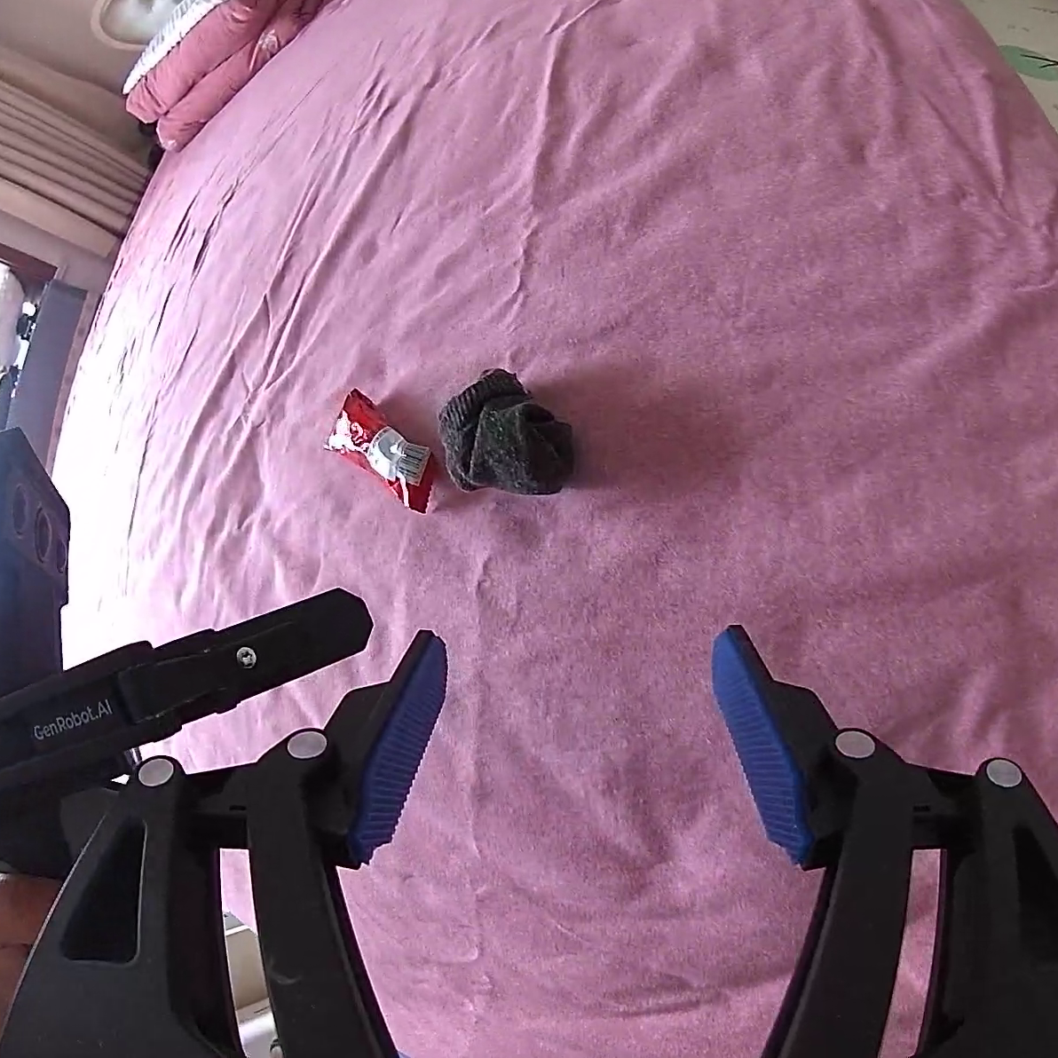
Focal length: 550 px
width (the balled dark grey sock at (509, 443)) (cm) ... 6.4
